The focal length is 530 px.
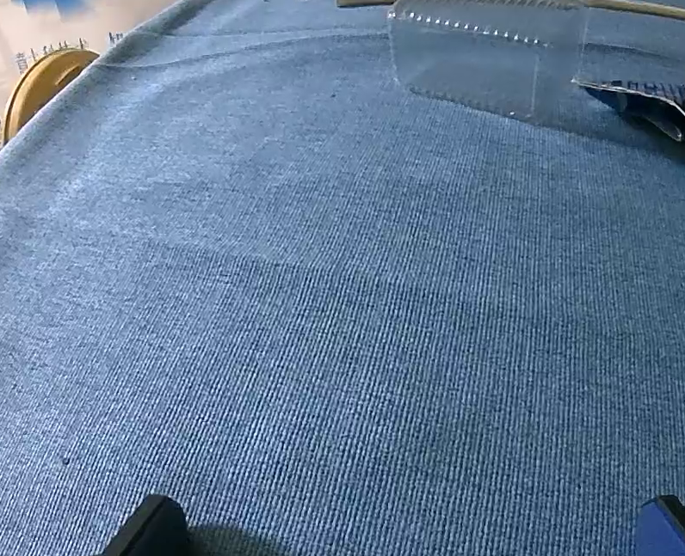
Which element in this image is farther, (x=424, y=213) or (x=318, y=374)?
(x=424, y=213)

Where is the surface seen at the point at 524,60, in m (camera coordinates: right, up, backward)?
(0.068, 0.088, -0.187)

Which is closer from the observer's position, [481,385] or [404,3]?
[481,385]

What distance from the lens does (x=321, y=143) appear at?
20.8 cm

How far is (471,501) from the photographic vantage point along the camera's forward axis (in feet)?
0.353

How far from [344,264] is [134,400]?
73mm

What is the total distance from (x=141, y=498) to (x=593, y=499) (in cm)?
10.9

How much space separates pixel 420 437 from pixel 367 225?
7.6 centimetres

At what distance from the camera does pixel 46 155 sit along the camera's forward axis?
0.229 m

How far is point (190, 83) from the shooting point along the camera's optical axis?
26.3 centimetres

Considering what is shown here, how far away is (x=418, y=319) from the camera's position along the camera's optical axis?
0.144 metres

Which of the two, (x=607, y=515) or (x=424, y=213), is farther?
(x=424, y=213)

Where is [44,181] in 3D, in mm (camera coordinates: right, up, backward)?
(-138, 48, -215)

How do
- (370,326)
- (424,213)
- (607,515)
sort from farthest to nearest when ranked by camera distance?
1. (424,213)
2. (370,326)
3. (607,515)

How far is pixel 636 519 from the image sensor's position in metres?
0.098

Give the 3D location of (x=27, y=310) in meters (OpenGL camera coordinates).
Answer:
(-0.113, -0.008, -0.164)

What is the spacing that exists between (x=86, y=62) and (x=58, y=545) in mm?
1053

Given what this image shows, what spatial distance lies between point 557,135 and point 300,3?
22.9 centimetres

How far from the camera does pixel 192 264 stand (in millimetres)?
168

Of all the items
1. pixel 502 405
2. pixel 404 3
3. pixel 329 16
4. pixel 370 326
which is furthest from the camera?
pixel 329 16

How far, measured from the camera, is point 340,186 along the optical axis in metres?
0.187

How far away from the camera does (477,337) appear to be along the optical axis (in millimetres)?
138

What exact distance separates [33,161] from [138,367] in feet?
0.502
